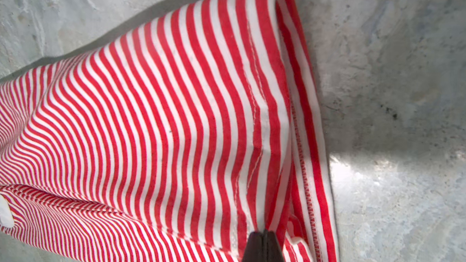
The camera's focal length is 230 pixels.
Is the gripper going to be short of the striped cloth seen at <151, 149> even after moving 31 millimeters in the direction it points? True or false? true
How far left or right of the fingertips is the striped cloth seen at <151, 149>? Measure in mm. Digits only. Count left as positive. +69
